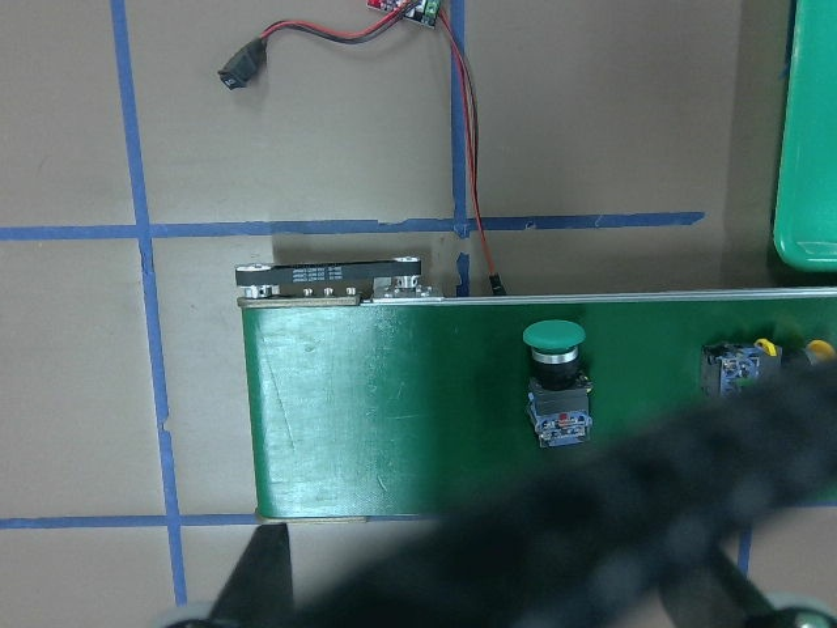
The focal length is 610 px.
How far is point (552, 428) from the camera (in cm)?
40.6
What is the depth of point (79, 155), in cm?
44.9
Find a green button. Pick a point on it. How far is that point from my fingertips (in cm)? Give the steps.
Where the fingertips would meet: pixel (469, 534), depth ≈ 16.0 cm
Green button: pixel (547, 336), depth ≈ 39.4 cm
Forward = object depth − fingertip depth = 39.4 − 16.0 = 23.4 cm
Right of the fingertips ≈ 6.9 cm
Down from the fingertips ≈ -4.4 cm
Total distance = √(forward² + right² + down²) = √(23.4² + 6.9² + (-4.4)²) = 24.8 cm
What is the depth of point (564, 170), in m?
0.456
